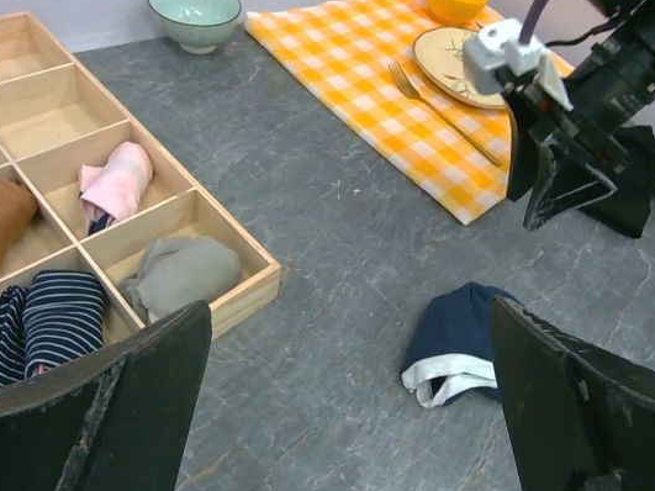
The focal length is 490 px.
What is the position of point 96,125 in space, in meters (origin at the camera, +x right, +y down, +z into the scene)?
(-0.246, -0.129, 0.530)

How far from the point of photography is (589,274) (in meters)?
0.52

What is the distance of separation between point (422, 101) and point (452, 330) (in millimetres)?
364

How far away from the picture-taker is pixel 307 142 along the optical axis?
574 mm

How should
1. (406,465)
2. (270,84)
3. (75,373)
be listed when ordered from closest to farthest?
1. (75,373)
2. (406,465)
3. (270,84)

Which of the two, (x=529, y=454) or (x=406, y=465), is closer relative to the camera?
(x=529, y=454)

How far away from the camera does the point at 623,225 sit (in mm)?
556

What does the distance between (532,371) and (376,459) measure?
0.954 ft

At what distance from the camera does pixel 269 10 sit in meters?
0.76

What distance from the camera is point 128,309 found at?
1.185 feet

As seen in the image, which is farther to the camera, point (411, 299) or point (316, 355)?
point (411, 299)

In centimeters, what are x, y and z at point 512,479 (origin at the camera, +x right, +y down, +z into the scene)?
(14.7, 18.6, 37.2)

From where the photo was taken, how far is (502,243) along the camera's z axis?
1.720 feet

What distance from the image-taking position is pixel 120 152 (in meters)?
0.47

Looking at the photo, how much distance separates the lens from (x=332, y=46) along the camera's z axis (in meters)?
0.70

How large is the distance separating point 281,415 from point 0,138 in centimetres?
39.6

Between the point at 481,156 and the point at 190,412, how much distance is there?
1.812 feet

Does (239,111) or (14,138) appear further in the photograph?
(239,111)

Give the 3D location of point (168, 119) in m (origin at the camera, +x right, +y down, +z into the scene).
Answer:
(-0.181, -0.145, 0.563)

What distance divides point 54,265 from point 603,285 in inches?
20.81

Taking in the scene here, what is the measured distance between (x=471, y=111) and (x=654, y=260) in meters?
0.30

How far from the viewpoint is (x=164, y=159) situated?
462mm

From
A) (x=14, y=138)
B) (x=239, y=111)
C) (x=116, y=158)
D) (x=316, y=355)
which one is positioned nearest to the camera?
(x=316, y=355)
